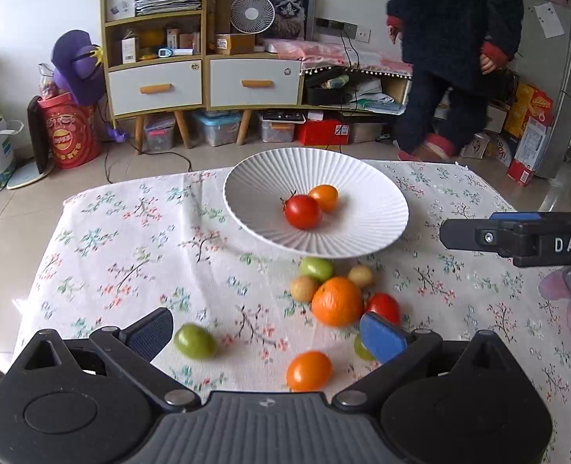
the worktop near (118, 259) distance from lens: 264 millimetres
